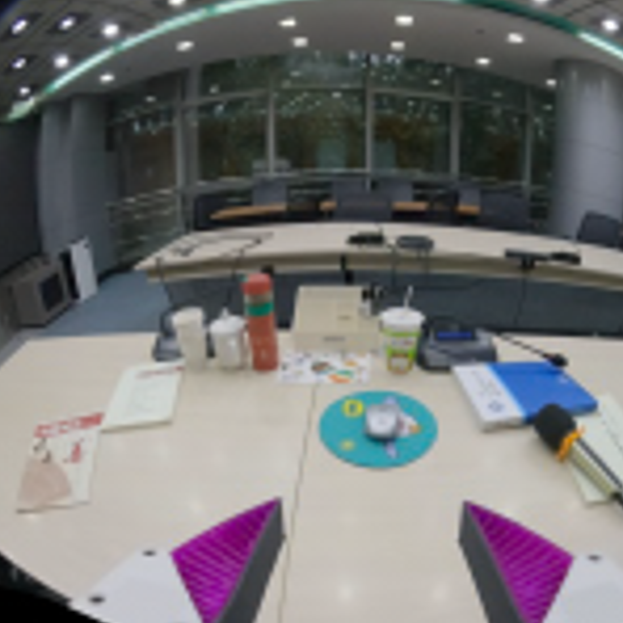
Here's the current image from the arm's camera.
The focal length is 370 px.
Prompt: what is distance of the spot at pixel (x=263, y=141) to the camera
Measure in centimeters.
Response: It's 498.1 centimeters away.

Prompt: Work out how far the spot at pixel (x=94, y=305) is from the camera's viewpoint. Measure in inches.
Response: I'd say 149.8 inches.

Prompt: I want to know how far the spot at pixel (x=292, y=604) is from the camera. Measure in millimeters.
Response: I'd estimate 345 millimeters.

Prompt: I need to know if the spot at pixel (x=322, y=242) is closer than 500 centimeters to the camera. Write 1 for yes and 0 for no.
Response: 1

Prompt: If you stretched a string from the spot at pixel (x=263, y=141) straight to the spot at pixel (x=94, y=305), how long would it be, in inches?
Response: My estimate is 125.2 inches.

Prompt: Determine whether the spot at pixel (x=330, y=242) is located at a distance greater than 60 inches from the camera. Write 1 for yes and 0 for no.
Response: 1

